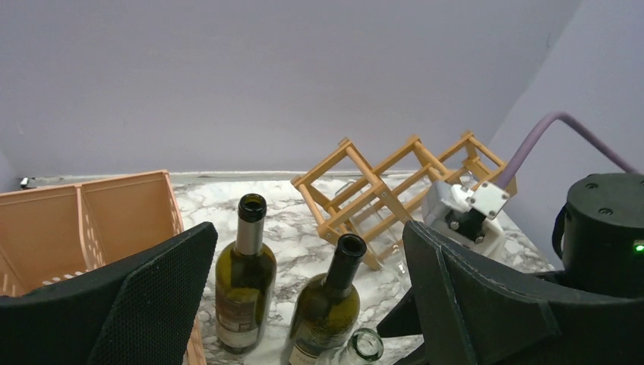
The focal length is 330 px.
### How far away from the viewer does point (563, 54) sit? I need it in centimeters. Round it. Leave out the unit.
80

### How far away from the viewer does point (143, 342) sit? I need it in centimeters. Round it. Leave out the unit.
9

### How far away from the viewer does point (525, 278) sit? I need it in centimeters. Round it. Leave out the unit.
8

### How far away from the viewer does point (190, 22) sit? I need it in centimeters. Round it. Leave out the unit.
56

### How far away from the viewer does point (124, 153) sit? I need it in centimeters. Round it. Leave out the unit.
70

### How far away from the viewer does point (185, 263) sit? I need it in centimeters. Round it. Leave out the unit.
11

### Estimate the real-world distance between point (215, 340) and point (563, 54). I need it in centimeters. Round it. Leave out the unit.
99

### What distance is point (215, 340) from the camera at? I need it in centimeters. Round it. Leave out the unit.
50

